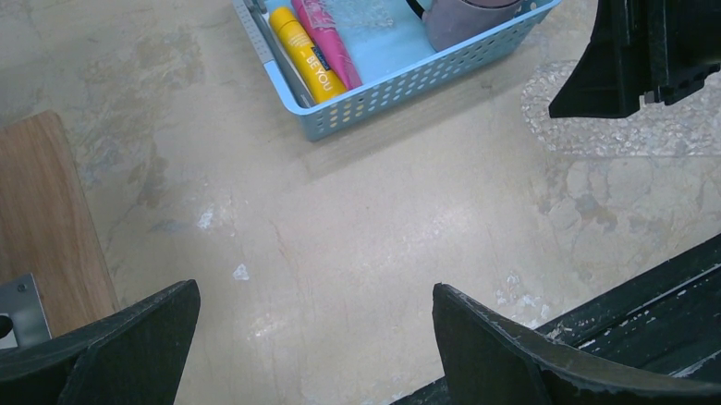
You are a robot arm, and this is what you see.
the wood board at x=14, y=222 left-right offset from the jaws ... Left 0.330 meters
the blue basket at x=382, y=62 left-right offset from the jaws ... Right 0.062 meters
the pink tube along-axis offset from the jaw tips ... 0.356 meters
